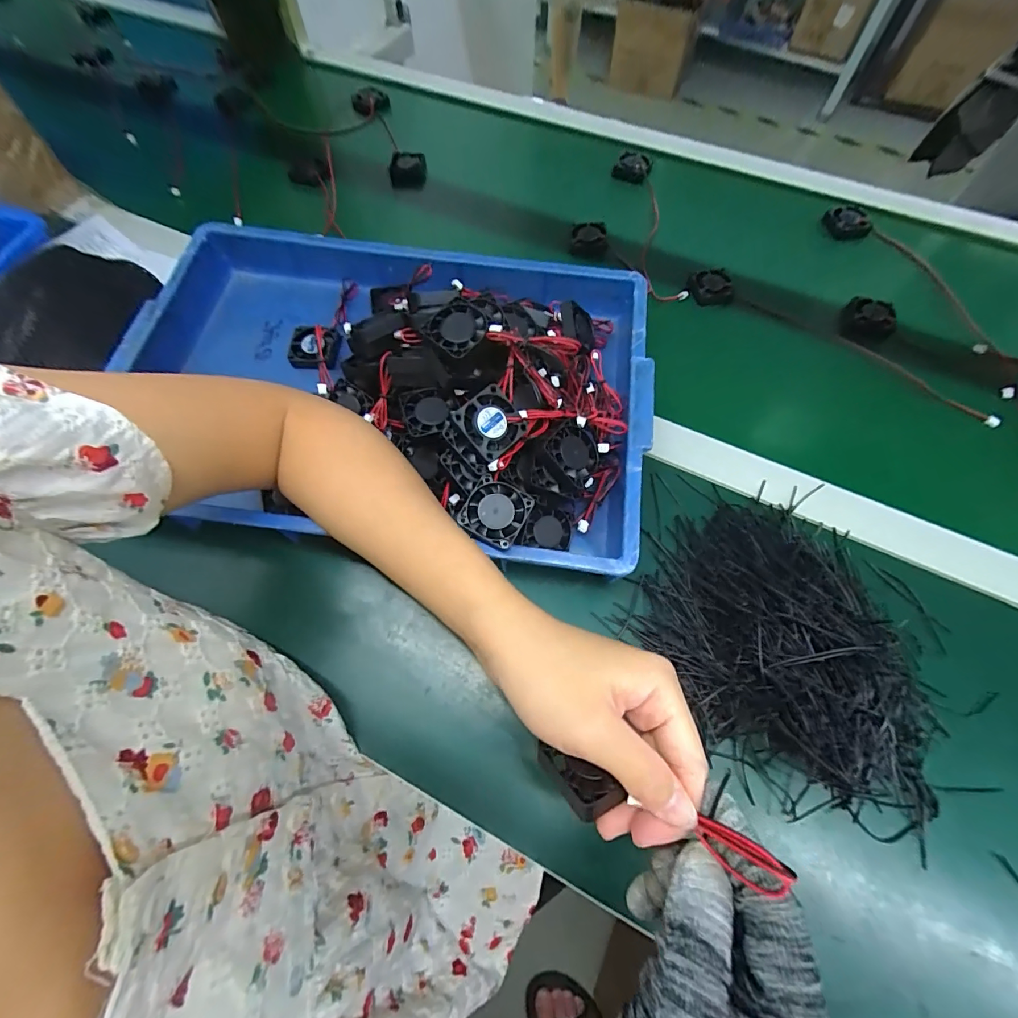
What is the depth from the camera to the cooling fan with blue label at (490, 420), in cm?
30.0
